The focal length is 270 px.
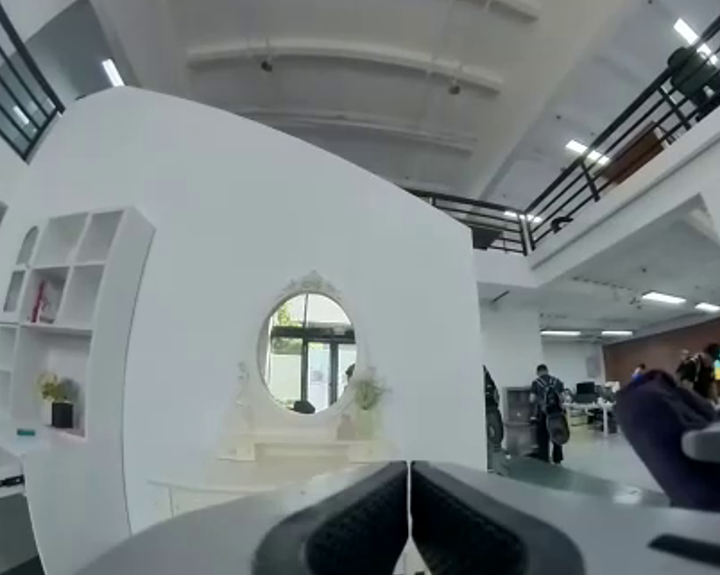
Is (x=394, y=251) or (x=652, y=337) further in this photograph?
(x=652, y=337)

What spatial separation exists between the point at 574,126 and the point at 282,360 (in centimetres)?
573.1

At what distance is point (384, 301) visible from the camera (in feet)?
4.503

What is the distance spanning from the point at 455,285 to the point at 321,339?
31.11 inches

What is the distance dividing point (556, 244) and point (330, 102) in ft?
15.560

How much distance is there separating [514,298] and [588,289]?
1.215 meters

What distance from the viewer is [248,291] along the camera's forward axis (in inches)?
53.12

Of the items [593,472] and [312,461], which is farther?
[593,472]

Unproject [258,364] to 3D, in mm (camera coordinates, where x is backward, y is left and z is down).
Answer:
(-1216, 481, 349)

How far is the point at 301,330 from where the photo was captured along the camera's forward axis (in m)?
1.320

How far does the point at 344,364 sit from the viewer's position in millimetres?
1263

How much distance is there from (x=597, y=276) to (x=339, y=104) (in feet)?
18.006

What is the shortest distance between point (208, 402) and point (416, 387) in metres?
0.997

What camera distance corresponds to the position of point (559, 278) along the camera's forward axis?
3019mm

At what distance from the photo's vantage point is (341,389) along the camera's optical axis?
1.209m

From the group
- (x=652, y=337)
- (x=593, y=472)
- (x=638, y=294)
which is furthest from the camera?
(x=652, y=337)

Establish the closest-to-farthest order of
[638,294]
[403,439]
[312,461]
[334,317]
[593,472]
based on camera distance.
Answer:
[312,461] → [403,439] → [334,317] → [593,472] → [638,294]

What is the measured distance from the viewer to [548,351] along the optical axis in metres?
4.935

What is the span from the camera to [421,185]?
6203 millimetres

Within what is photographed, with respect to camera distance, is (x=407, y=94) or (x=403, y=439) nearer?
(x=403, y=439)

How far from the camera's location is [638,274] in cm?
283.6

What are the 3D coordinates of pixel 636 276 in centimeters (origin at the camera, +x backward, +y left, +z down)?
(-289.3, -419.9, -32.3)

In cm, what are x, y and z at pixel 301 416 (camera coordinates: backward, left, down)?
(-112.9, 27.5, 57.0)
